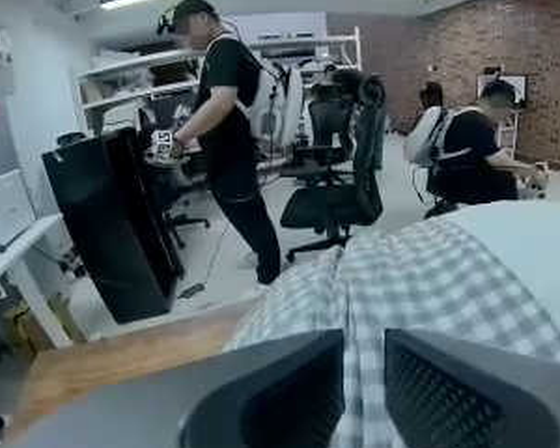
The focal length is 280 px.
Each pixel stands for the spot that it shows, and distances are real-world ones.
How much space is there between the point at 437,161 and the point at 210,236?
1.81 metres

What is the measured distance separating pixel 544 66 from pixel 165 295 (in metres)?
4.21

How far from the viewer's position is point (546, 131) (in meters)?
2.22

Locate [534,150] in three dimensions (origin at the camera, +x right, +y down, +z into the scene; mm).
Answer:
(2970, -848, 2418)

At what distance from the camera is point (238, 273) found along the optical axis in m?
1.83

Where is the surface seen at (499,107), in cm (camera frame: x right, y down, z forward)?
(121.4, -66.4, 121.0)

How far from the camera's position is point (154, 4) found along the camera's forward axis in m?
3.12

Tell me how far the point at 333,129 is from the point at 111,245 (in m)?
2.09

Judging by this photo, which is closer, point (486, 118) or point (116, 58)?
point (486, 118)

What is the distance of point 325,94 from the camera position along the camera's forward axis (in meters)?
2.61

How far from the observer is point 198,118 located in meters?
1.11

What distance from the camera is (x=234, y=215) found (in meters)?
1.44

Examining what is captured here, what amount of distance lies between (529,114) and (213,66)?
3.52 m

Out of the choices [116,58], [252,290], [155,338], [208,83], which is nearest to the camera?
[155,338]

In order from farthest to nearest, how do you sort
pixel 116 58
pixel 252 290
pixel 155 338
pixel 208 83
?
pixel 116 58
pixel 252 290
pixel 208 83
pixel 155 338

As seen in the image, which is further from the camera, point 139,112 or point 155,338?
point 139,112

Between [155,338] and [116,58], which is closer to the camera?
[155,338]

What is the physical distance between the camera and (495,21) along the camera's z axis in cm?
247.3

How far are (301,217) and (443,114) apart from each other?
1.02m

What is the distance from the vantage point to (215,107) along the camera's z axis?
43.42 inches

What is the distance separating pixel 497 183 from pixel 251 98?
138.9 cm

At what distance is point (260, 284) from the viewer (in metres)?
1.61

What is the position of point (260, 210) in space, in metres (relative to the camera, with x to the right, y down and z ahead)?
(-0.101, -0.070, 1.482)
